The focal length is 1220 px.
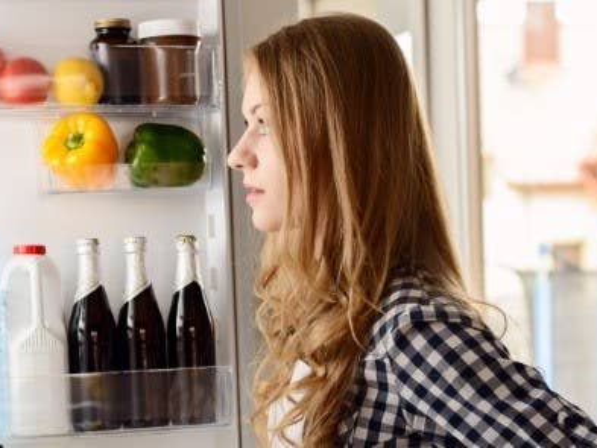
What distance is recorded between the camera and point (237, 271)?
6.23ft

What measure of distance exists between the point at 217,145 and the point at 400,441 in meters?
0.87

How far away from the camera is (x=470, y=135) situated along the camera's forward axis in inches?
90.1

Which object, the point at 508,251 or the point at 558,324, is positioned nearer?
the point at 508,251

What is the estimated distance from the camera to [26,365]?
1854 millimetres

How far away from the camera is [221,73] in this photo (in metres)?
1.88

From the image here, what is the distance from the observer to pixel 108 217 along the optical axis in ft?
6.57

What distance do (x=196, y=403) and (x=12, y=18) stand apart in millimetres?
683

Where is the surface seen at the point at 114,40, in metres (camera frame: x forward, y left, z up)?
(1.88, 0.29, 0.29)

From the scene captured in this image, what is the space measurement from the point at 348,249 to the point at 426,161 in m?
0.16

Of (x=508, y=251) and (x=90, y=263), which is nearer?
(x=90, y=263)

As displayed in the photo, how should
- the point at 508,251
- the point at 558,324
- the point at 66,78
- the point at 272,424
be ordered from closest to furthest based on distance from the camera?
the point at 272,424 → the point at 66,78 → the point at 508,251 → the point at 558,324

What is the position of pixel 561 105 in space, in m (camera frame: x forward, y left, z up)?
(2.81, -0.61, 0.27)

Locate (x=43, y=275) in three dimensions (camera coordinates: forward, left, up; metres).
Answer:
(1.87, 0.39, -0.08)

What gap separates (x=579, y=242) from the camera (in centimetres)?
300

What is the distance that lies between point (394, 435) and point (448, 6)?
1.25 metres

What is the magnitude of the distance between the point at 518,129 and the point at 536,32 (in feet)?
0.68

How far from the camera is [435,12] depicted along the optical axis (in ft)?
7.66

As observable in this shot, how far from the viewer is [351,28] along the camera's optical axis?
1.35 m

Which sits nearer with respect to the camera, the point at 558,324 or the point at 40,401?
the point at 40,401

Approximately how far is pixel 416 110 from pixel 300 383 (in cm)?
33

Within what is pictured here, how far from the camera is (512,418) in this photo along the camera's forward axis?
3.53ft

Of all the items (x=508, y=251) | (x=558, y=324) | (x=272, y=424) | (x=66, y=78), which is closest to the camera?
(x=272, y=424)
